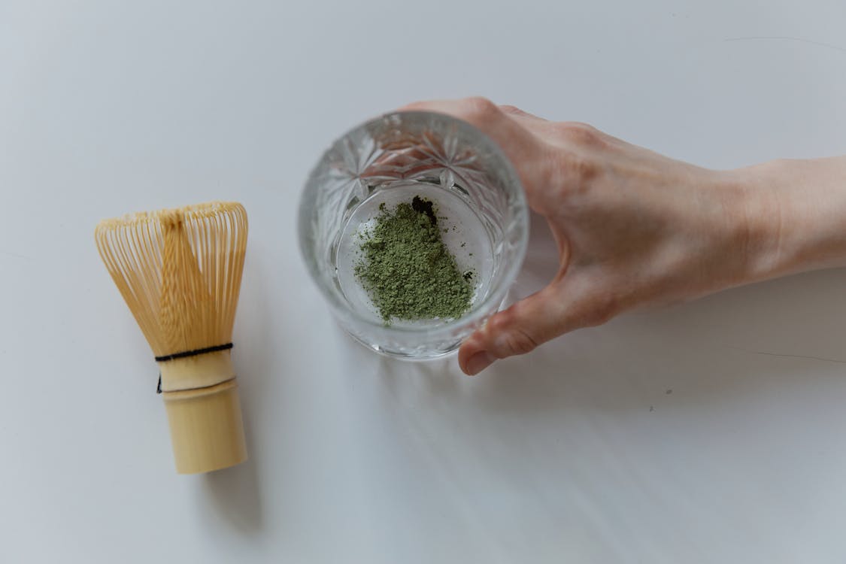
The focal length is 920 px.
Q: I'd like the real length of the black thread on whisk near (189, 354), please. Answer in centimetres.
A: About 3.0 cm
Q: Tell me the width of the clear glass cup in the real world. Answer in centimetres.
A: About 9.0 cm
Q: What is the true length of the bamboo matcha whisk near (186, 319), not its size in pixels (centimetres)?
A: About 10.5 cm
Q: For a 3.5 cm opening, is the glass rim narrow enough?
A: No
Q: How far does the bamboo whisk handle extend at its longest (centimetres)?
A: About 4.6 cm
